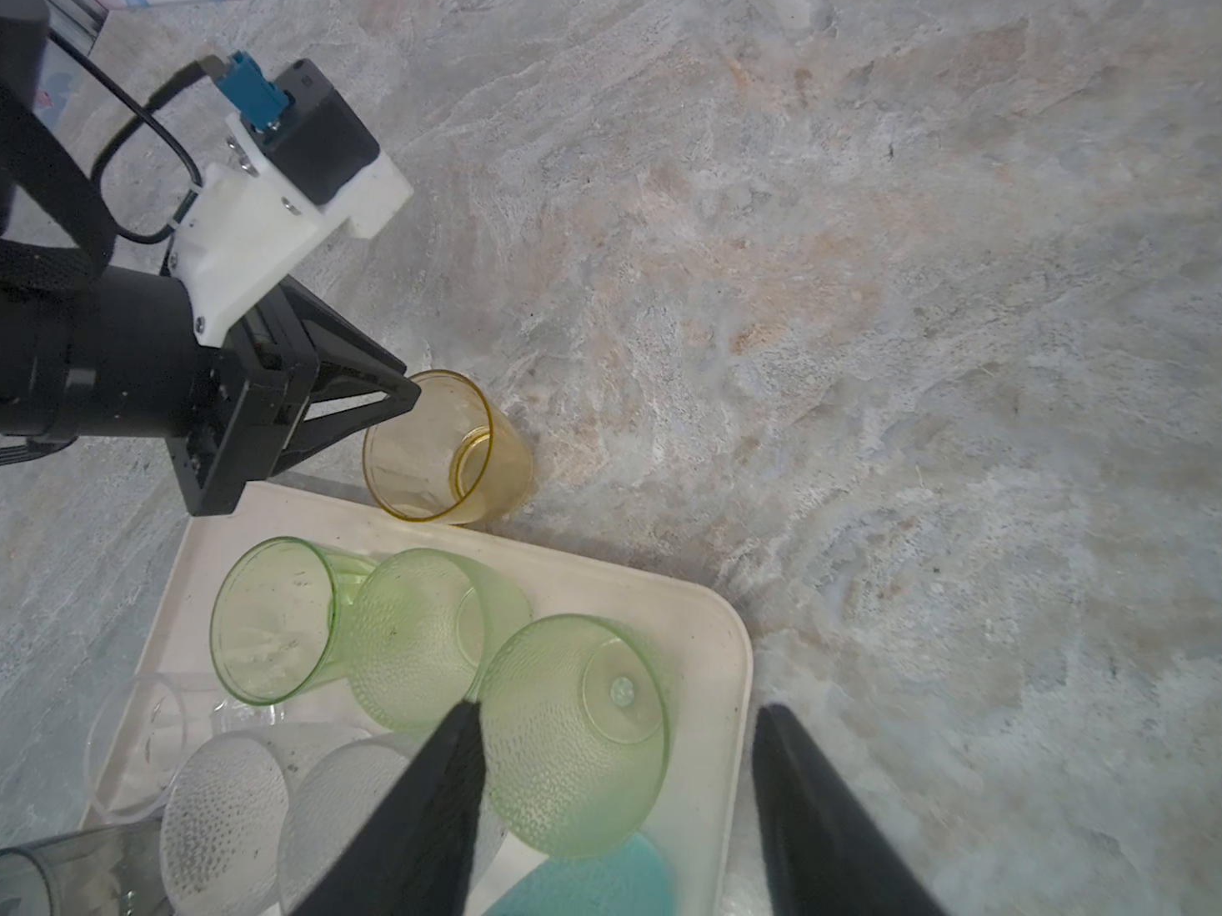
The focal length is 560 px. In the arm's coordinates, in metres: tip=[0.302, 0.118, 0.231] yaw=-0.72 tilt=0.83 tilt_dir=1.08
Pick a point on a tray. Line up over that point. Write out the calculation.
Tray: at (686, 618)
Where the gripper would land: (712, 655)
Gap right in the picture ≈ -0.014 m
Gap up in the picture ≈ 0.017 m
Picture right, in the arm's axes = (cos(yaw), sin(yaw)) = (cos(-0.72), sin(-0.72)) = (0.752, -0.659)
Picture up, in the arm's axes = (-sin(yaw), cos(yaw)) = (0.659, 0.752)
Move = gap right × picture right + gap up × picture up = -0.014 × (0.752, -0.659) + 0.017 × (0.659, 0.752) = (0.001, 0.022) m
Goal = tip + move = (0.302, 0.118) + (0.001, 0.022) = (0.303, 0.140) m
Length of the move = √(0.001² + 0.022²) = 0.022 m
Lined up before the move (within 0.02 m)? 0.022 ≥ 0.02, so no
